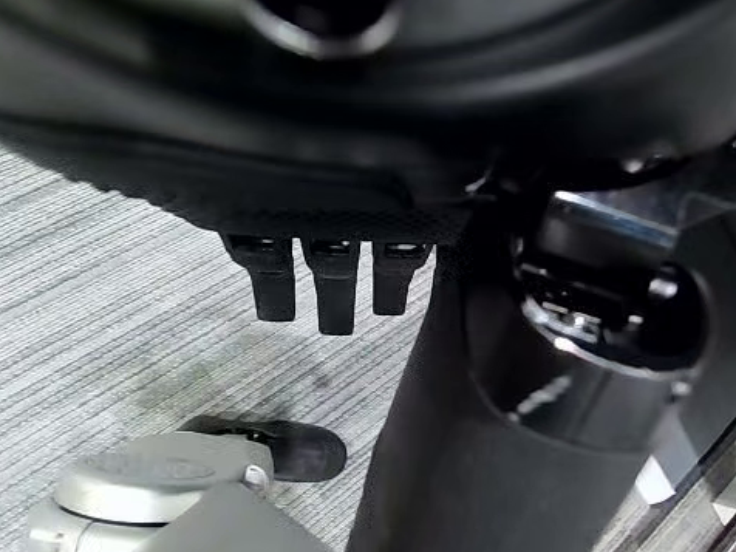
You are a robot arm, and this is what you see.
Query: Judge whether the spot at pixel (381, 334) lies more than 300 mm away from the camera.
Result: yep
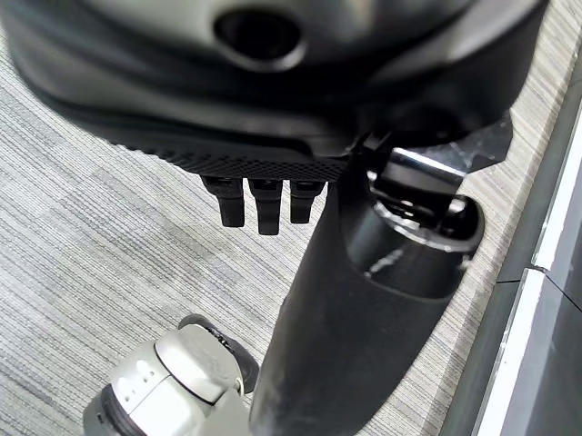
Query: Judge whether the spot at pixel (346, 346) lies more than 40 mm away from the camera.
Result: yep
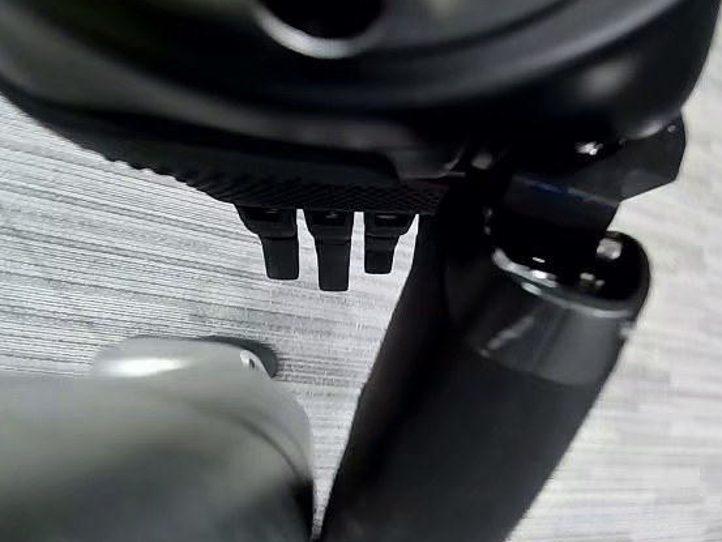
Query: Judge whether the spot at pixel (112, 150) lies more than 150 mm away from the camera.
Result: nope
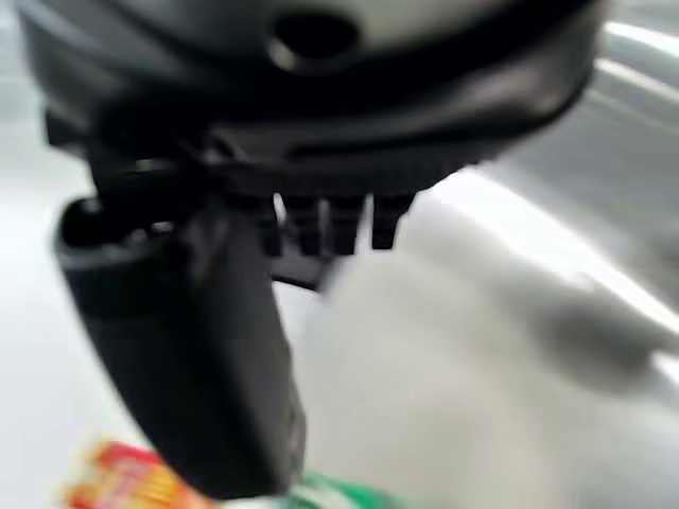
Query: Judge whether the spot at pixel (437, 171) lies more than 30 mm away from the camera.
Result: yep
